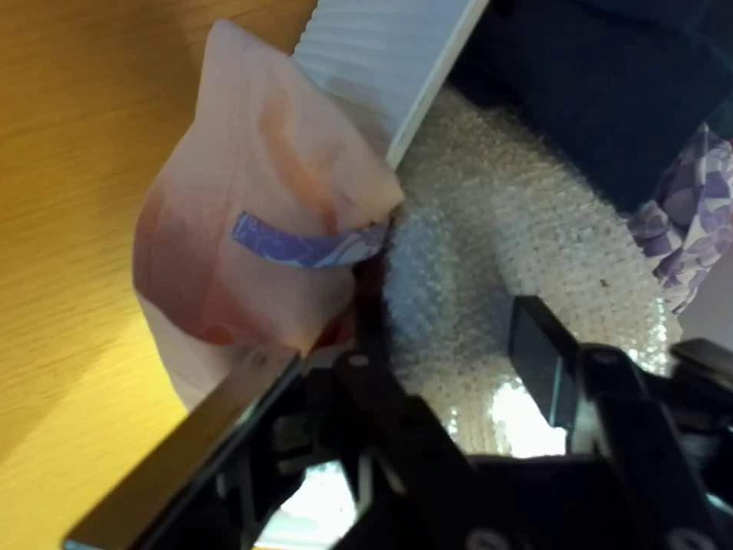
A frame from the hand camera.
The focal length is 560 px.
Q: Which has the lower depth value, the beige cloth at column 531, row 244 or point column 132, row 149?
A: the beige cloth at column 531, row 244
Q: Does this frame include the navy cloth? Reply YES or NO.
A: YES
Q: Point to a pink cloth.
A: column 218, row 293
